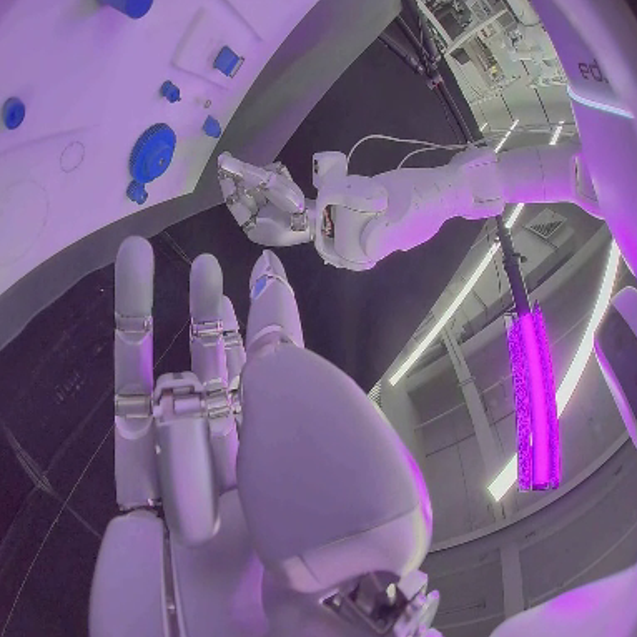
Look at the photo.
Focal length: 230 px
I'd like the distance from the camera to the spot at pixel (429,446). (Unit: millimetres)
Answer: 2581 mm
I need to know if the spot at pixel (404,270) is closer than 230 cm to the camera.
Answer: Yep
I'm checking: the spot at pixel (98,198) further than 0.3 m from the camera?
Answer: Nope
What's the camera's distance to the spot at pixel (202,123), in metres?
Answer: 0.238 m
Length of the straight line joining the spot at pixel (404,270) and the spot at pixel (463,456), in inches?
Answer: 90.3 in
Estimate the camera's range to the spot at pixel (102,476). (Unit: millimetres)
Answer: 382 mm
